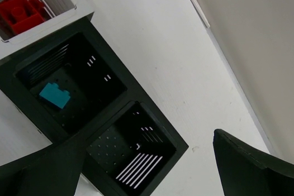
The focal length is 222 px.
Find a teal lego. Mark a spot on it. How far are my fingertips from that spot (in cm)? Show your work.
Where the fingertips would meet: pixel (149, 135), depth ≈ 14.9 cm
Teal lego: pixel (55, 95), depth ≈ 27.0 cm
Ahead = object depth - fingertip depth = 27.0 - 14.9 = 12.1 cm
Right of the fingertips ≈ -12.0 cm
Down from the fingertips ≈ -3.4 cm
Straight-line distance = √(ahead² + right² + down²) = √(12.1² + (-12.0)² + (-3.4)²) = 17.4 cm
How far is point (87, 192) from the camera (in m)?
0.329
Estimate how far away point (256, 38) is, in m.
0.455
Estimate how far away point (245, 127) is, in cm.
50.8
